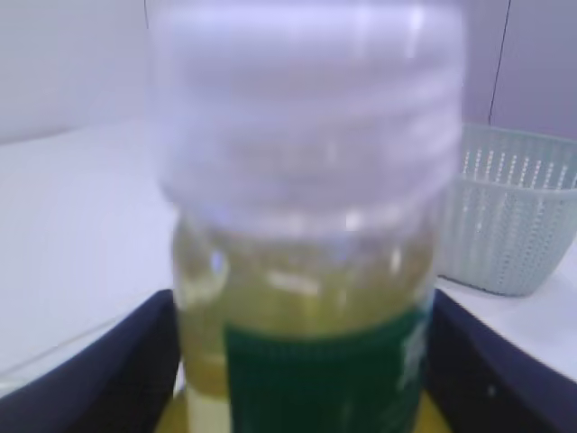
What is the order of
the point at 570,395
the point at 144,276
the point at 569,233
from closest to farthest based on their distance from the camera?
the point at 570,395, the point at 569,233, the point at 144,276

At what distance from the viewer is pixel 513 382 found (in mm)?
76

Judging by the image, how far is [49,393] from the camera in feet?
0.236

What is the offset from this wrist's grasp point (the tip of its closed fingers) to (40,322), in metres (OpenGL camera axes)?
(-0.177, -0.053, -0.194)

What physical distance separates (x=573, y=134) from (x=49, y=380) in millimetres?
1392

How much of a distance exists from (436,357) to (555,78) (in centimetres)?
132.2

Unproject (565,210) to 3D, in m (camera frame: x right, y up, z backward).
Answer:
(0.193, -0.006, -0.312)

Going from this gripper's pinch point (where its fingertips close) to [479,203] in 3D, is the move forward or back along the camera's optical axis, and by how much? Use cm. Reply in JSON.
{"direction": "forward", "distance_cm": 21.2}

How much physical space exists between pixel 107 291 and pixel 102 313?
29mm

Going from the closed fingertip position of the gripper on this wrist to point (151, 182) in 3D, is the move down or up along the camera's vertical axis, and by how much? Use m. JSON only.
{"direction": "up", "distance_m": 0.057}

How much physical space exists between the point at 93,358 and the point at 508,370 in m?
0.076

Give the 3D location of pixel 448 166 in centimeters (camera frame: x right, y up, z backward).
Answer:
(17.6, 3.9, -48.9)

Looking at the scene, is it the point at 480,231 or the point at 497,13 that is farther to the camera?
the point at 497,13

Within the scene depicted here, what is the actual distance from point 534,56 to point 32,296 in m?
1.296

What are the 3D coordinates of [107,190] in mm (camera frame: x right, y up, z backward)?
(-227, 14, -559)

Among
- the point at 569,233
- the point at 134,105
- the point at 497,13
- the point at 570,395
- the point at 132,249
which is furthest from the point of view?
the point at 497,13

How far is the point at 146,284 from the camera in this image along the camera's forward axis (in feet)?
1.165

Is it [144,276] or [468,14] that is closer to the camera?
[144,276]

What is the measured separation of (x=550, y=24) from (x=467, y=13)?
0.218 metres

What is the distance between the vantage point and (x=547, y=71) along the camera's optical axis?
3.909 feet

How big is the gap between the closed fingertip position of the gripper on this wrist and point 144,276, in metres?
0.277

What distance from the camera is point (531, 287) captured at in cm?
35.1

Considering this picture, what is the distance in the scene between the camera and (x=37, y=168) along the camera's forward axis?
63.5cm

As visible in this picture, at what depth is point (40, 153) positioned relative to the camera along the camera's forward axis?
0.701 m

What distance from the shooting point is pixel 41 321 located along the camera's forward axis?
0.314 metres

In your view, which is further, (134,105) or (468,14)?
(468,14)

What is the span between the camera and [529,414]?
67 millimetres
